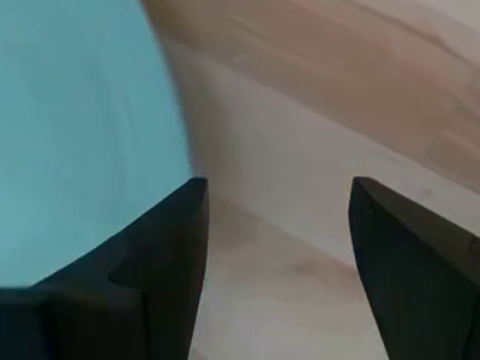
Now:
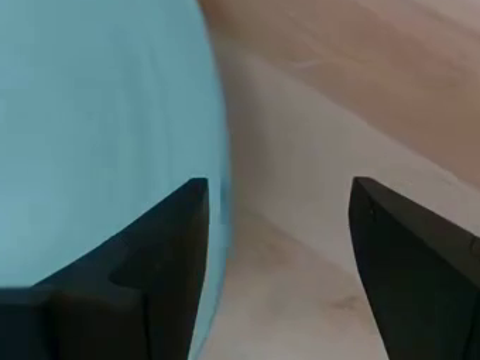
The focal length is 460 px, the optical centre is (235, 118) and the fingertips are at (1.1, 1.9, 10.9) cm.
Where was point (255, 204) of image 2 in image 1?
[219, 190]
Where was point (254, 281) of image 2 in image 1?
[223, 256]
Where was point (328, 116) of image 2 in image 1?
[274, 105]
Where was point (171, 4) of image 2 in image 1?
[118, 13]
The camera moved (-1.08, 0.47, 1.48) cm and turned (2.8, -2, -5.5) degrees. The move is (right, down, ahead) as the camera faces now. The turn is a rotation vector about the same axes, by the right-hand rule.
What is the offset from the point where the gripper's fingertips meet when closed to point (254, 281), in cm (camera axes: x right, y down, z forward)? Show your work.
In image 1: (223, 256)
Lens distortion: small
Corrected for the turn = (223, 256) rotated by (-2.8, 2, 5.5) degrees = (225, 280)
Shift in x = 225 − 254 = -29 px
Pixels from centre = 225 − 235 = -10 px
Depth = (focal length × move right − pixels from centre × move ahead) / shift = (460 × (-1.08) − (-10) × 1.48) / (-29) = (-496.8 − (-14.8)) / (-29) = -482 / (-29) = 16.6 cm
Right of the camera = (x − centre x) × depth / focal length = (254 − 235) × 16.6 / 460 = 0.7 cm
Down from the camera = (y − centre y) × depth / focal length = (281 − 118) × 16.6 / 460 = 5.9 cm
From the fingertips = (right, down, depth) − fingertips = (0.7, 5.9, 16.6) − (1.1, 1.9, 10.9) = (-0.4, 4.0, 5.7) cm
If I closed now, would that point be between the fingertips? no
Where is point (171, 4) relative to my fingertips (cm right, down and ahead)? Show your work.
In image 1: (118, 13)
Lens distortion: small
Corrected for the turn = (118, 13) rotated by (-2.8, 2, 5.5) degrees = (145, 27)
Shift in x = 145 − 171 = -26 px
Pixels from centre = 145 − 235 = -90 px
Depth = (focal length × move right − pixels from centre × move ahead) / shift = (460 × (-1.08) − (-90) × 1.48) / (-26) = (-496.8 − (-133.2)) / (-26) = -363.6 / (-26) = 14.0 cm
Right of the camera = (x − centre x) × depth / focal length = (171 − 235) × 14.0 / 460 = -1.9 cm
Down from the camera = (y − centre y) × depth / focal length = (4 − 118) × 14.0 / 460 = -3.5 cm
From the fingertips = (right, down, depth) − fingertips = (-1.9, -3.5, 14.0) − (1.1, 1.9, 10.9) = (-3.0, -5.4, 3.1) cm
If I closed now, would that point be between the fingertips? no
